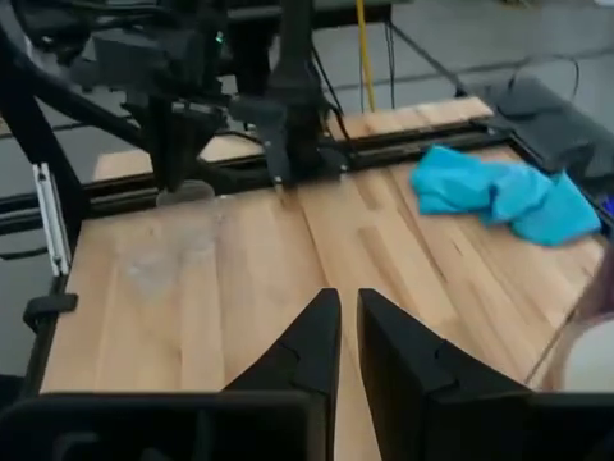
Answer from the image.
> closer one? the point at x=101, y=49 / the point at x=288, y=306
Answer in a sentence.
In this photo, of the point at x=101, y=49 and the point at x=288, y=306, the one closer to the camera is the point at x=101, y=49.
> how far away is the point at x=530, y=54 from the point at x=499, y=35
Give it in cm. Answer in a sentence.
In the real scene, the point at x=499, y=35 and the point at x=530, y=54 are separated by 45.3 cm, point to point.
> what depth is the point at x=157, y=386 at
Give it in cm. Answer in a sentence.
From the viewpoint of this photo, the point at x=157, y=386 is 43.9 cm away.
